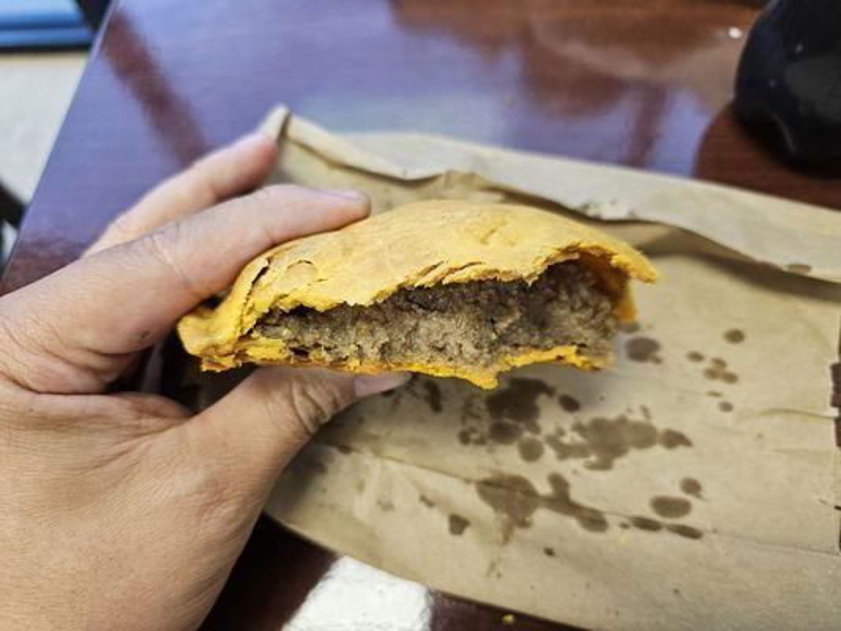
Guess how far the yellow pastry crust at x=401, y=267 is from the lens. 24 centimeters
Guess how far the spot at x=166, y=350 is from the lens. 33 centimeters
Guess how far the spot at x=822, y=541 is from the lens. 29 centimeters
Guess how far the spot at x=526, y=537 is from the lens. 30 centimeters
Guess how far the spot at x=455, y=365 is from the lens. 27 centimeters
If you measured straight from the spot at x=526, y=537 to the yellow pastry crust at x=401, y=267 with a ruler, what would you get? 10 centimeters
